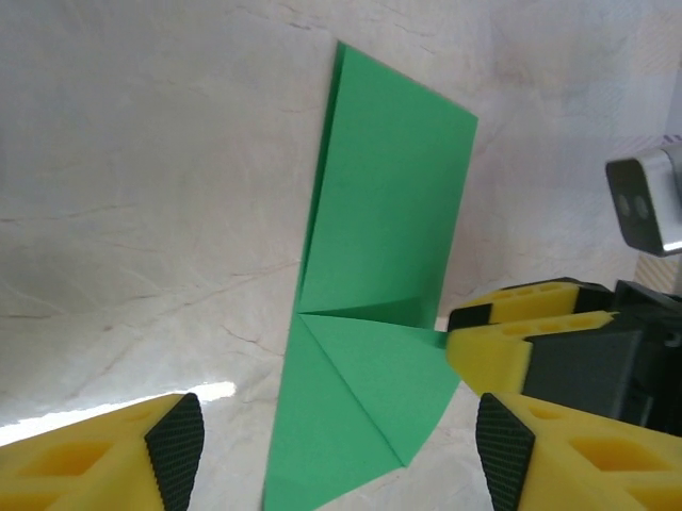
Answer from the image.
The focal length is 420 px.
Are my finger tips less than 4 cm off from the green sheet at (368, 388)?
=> No.
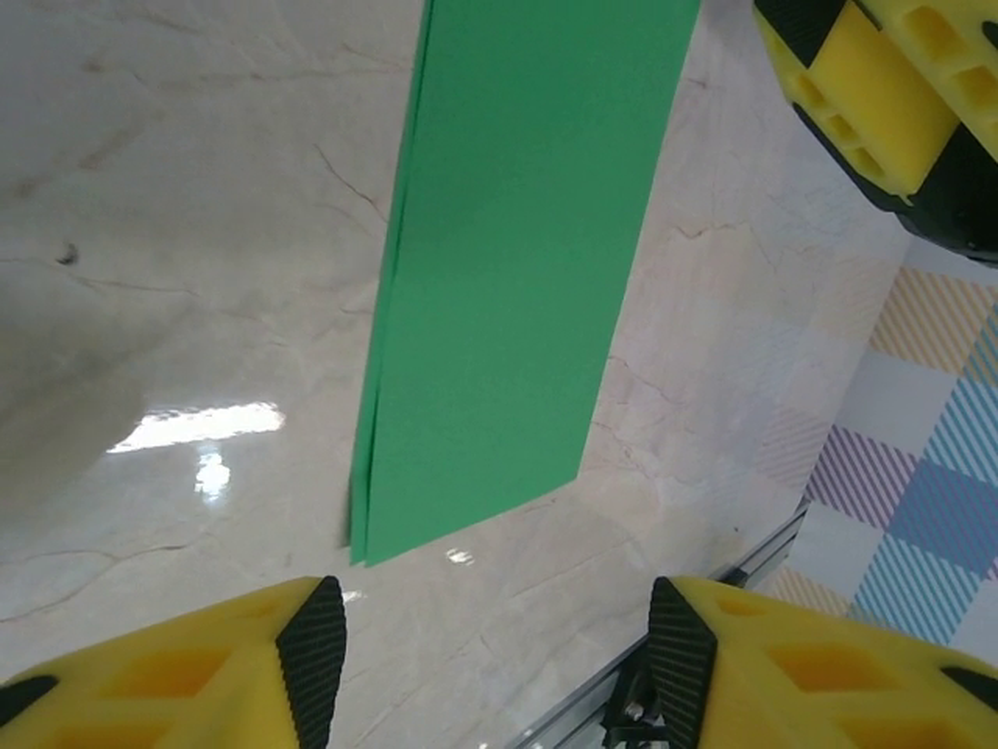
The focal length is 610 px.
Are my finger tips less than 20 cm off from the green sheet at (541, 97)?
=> Yes.
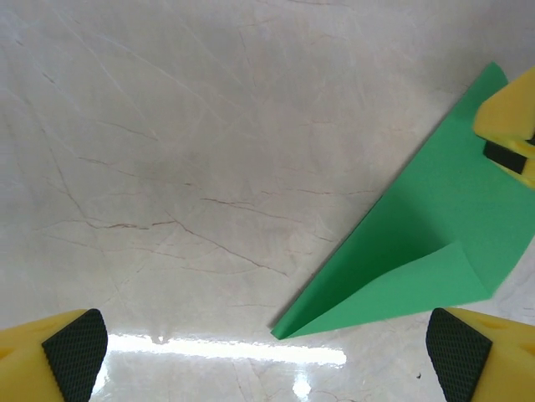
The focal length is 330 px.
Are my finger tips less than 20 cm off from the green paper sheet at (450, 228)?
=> Yes.
